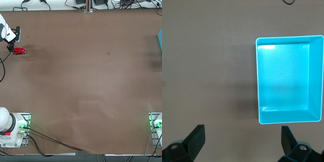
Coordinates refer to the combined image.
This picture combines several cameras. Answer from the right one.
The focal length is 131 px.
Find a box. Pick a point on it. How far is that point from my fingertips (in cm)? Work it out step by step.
Where the fingertips would meet: at (244, 129), depth ≈ 16.4 cm
Box: at (316, 77), depth ≈ 50.7 cm
Forward = object depth − fingertip depth = 50.7 − 16.4 = 34.3 cm
Right of the fingertips ≈ 25.8 cm
Down from the fingertips ≈ -7.4 cm
Distance = √(forward² + right² + down²) = √(34.3² + 25.8² + (-7.4)²) = 43.6 cm
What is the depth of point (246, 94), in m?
0.582
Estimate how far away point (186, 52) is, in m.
0.555
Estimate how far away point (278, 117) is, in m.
0.533
